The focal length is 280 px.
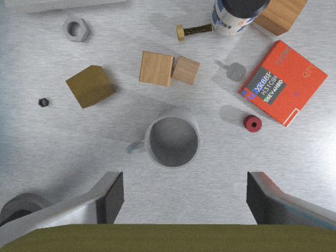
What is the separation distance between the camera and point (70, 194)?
48.0 cm

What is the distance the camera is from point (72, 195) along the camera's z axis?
1.576ft

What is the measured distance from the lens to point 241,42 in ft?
1.36

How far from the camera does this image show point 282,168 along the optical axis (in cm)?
44.4

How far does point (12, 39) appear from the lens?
0.44 metres

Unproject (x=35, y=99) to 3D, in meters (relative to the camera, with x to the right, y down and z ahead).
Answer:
(-0.209, -0.042, 0.456)

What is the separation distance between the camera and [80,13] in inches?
16.84

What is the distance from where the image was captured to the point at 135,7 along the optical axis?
0.42 metres

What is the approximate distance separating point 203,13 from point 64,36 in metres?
0.21

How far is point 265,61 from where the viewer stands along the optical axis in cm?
39.4

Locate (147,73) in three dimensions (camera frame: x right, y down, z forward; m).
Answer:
(-0.027, -0.073, 0.393)

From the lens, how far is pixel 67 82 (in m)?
0.40

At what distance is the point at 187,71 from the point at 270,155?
0.19 m

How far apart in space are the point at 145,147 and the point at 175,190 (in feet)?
0.44

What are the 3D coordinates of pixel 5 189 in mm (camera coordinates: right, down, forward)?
(-276, 109, 488)

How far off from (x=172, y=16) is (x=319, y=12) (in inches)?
8.32
